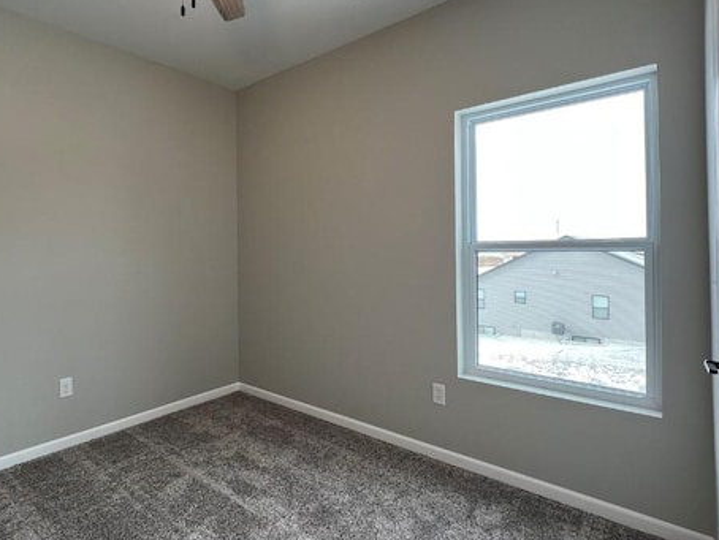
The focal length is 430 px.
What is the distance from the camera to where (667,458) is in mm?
2126

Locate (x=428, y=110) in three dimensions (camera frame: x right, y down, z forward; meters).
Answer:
(0.41, -1.00, 2.69)

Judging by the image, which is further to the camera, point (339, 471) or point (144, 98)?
point (144, 98)

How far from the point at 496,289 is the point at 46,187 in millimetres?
2868

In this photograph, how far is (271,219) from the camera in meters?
3.56

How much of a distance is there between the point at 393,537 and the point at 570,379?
1.19m

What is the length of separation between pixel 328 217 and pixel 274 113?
42.5 inches

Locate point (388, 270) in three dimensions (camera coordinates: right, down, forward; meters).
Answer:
(0.17, -0.01, 2.92)

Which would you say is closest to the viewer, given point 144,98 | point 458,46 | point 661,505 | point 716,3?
point 716,3

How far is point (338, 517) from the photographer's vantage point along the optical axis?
84.7 inches

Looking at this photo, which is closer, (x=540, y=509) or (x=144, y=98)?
(x=540, y=509)

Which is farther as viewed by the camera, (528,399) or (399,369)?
(399,369)

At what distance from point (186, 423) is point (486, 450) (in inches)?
81.4

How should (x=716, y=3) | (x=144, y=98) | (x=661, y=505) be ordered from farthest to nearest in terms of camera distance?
(x=144, y=98), (x=661, y=505), (x=716, y=3)

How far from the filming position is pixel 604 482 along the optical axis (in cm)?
227

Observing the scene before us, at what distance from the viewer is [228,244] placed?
148 inches

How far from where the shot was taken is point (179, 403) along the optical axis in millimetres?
3380

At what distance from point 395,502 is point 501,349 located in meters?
1.02

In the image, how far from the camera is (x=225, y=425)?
10.2 ft

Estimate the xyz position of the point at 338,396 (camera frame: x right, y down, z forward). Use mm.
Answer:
(-184, 928, 3235)

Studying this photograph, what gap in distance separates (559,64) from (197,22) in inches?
84.6

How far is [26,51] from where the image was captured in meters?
2.39

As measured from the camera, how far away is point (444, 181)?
8.75ft
